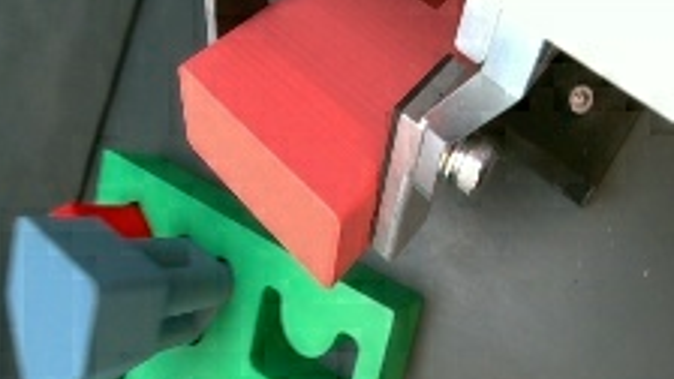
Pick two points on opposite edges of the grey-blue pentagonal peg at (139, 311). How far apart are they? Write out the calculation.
True span: about 10.6 cm
Edge pixels: (10, 311), (215, 311)
Span in pixels = 215 - 10 = 205 px
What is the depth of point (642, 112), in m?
0.210
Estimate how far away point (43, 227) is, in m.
0.219
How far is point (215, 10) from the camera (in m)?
0.155
